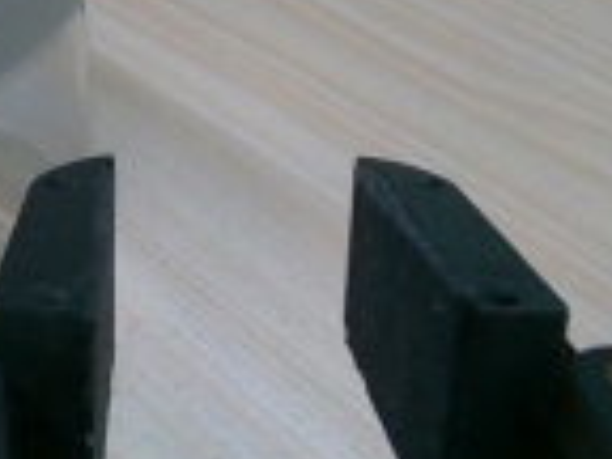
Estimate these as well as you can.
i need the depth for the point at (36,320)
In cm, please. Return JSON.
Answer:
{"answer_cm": 7.1}
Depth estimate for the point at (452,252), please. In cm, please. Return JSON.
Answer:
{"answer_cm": 8.5}
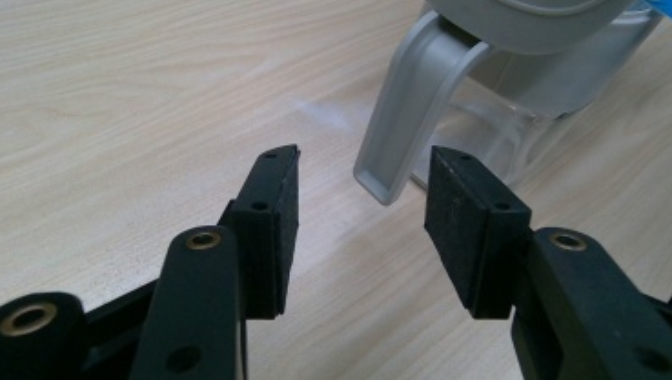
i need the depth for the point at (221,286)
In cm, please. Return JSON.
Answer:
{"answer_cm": 6.3}
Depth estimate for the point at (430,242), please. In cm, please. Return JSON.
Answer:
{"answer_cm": 18.1}
